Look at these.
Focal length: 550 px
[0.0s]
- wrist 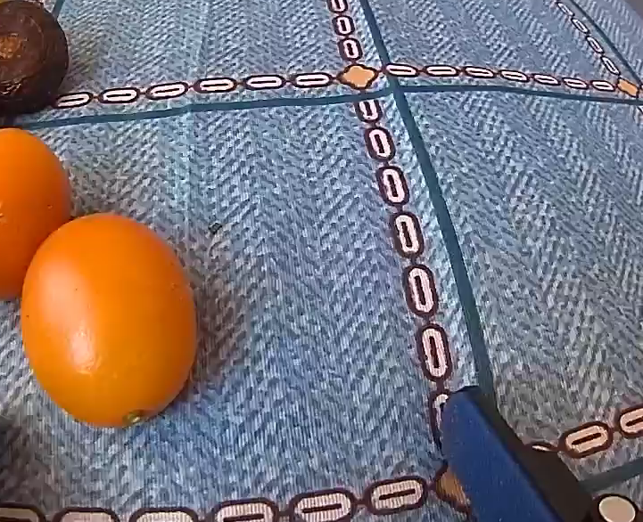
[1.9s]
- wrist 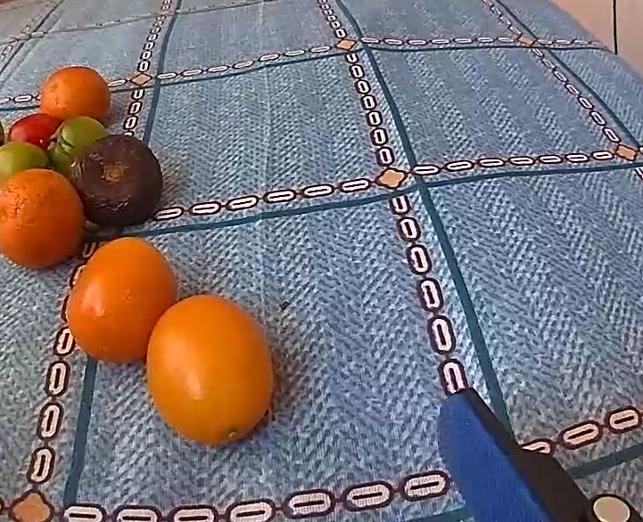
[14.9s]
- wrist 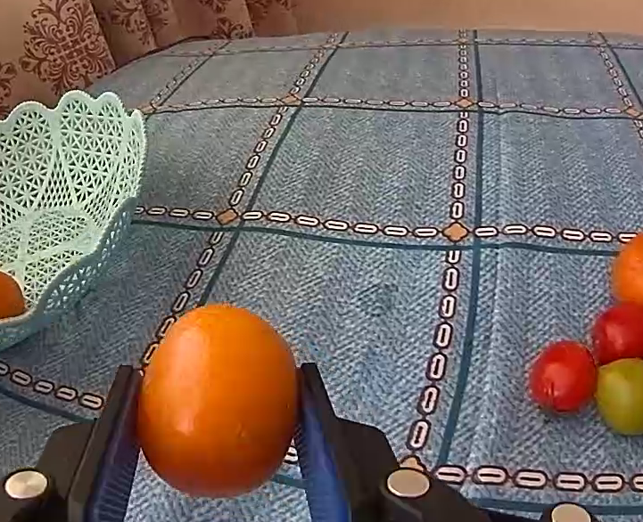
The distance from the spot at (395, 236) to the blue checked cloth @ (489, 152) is 0.090 m.
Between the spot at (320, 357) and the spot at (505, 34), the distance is 0.373 m.
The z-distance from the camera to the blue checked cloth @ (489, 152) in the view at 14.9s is 0.318 m.
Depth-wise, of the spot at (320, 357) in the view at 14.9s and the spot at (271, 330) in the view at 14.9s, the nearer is the spot at (271, 330) in the view at 14.9s.
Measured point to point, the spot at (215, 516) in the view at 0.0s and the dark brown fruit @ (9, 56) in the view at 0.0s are 0.144 m apart.
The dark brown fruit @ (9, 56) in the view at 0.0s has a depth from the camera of 0.142 m.
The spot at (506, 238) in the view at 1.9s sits 0.201 m from the camera.
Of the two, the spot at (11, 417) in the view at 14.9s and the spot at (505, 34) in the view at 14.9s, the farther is the spot at (505, 34) in the view at 14.9s.
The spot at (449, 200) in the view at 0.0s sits 0.150 m from the camera.
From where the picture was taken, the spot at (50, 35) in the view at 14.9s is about 0.504 m away.
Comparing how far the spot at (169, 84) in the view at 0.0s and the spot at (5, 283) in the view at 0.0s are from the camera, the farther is the spot at (169, 84) in the view at 0.0s.
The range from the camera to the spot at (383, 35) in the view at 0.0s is 0.194 m.
